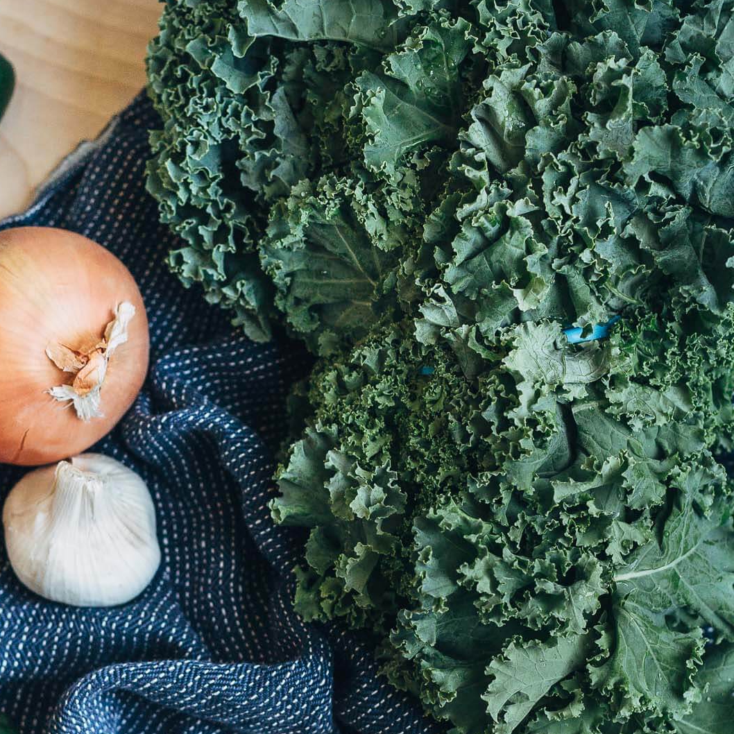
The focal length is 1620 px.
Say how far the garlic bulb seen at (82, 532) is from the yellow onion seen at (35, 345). Estimated: 6.9 centimetres.
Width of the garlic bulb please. 5.7 centimetres
